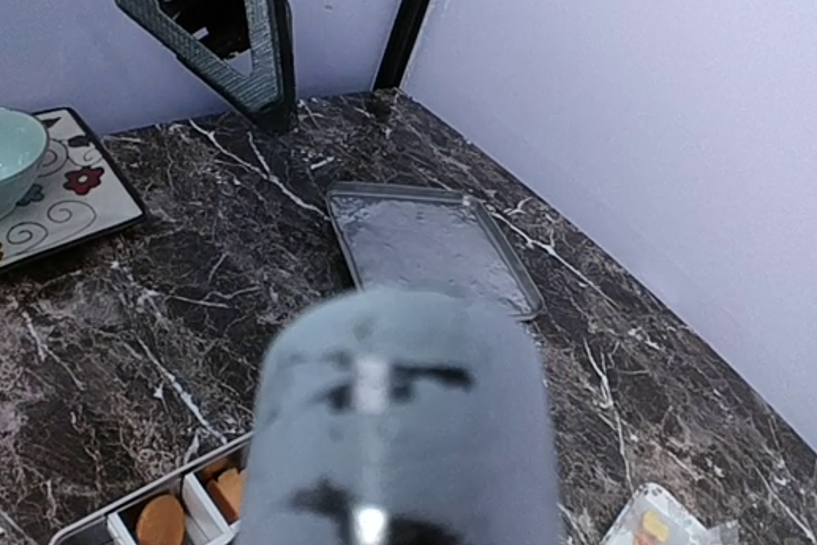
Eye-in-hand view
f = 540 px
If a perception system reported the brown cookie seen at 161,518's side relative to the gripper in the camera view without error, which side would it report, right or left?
left
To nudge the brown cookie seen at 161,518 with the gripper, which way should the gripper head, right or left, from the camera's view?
left
